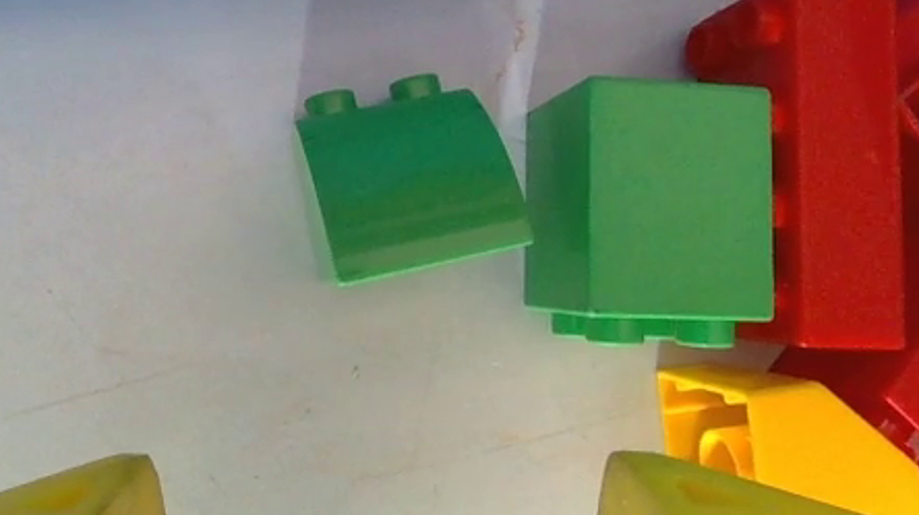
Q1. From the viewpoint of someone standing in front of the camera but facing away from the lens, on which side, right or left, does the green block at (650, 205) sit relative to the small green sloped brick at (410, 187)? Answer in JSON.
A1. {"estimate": "right"}

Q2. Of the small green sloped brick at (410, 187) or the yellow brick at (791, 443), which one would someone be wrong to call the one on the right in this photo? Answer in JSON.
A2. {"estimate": "the small green sloped brick"}

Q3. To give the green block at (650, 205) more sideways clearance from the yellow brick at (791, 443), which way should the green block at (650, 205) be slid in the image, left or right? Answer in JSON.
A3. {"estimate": "left"}

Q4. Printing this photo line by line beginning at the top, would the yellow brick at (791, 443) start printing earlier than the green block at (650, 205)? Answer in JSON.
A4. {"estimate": "no"}

